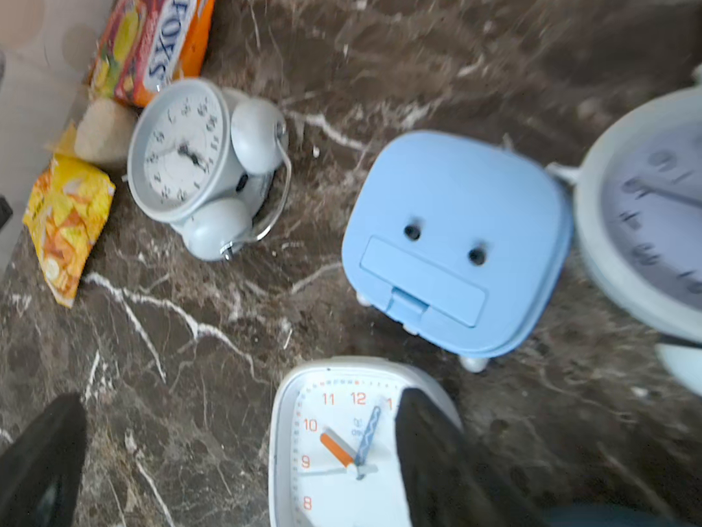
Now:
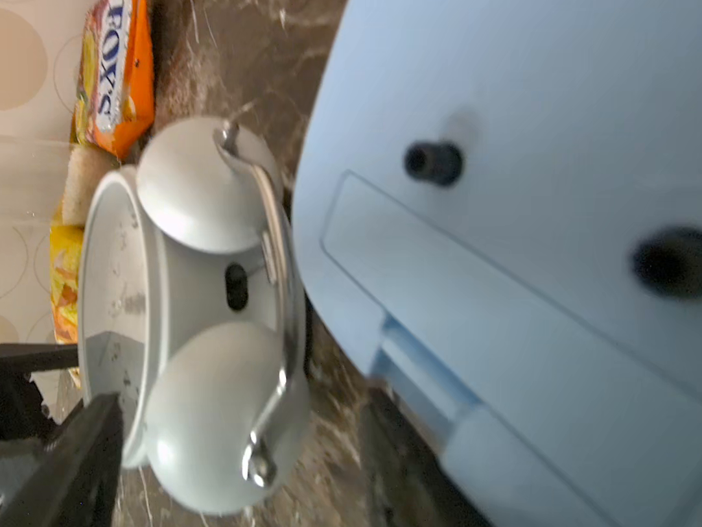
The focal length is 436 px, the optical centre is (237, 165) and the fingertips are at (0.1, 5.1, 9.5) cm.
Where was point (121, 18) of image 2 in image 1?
[185, 12]
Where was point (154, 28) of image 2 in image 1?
[211, 27]
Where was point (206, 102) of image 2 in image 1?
[265, 87]
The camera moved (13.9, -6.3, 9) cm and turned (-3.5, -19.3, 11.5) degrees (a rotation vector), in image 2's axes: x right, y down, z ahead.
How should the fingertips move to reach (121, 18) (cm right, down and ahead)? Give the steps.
Same point in image 1: (185, 12)
Lens distortion: small
Corrected for the turn = (185, 12) rotated by (3.5, 19.3, -11.5) degrees = (300, -21)
Parallax in x = 300 - 121 = 179 px
Pixels from centre = 300 - 237 = 63 px
Depth = (focal length * move right - pixels from centre * move ahead) / parallax = (436 * 13.9 - 63 * 9) / 179 = (6060.4 - 567) / 179 = 5493.4 / 179 = 30.7 cm
Right of the camera ~ -8.2 cm
Down from the camera ~ -9.6 cm
From the fingertips = (right, down, depth) - fingertips = (-8.2, -9.6, 30.7) - (0.1, 5.1, 9.5) = (-8.3, -14.7, 21.2) cm
Would closing now pinch that exact spot? no
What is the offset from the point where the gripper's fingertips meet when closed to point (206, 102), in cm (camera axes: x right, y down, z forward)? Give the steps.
Same point in image 1: (265, 87)
Lens distortion: small
Corrected for the turn = (265, 87) rotated by (3.5, 19.3, -11.5) degrees = (401, 32)
Parallax in x = 401 - 206 = 195 px
Pixels from centre = 401 - 237 = 164 px
Depth = (focal length * move right - pixels from centre * move ahead) / parallax = (436 * 13.9 - 164 * 9) / 195 = (6060.4 - 1476) / 195 = 4584.4 / 195 = 23.5 cm
Right of the camera ~ -1.7 cm
Down from the camera ~ -3.2 cm
From the fingertips = (right, down, depth) - fingertips = (-1.7, -3.2, 23.5) - (0.1, 5.1, 9.5) = (-1.8, -8.3, 14.0) cm
Would closing now pinch that exact spot? no
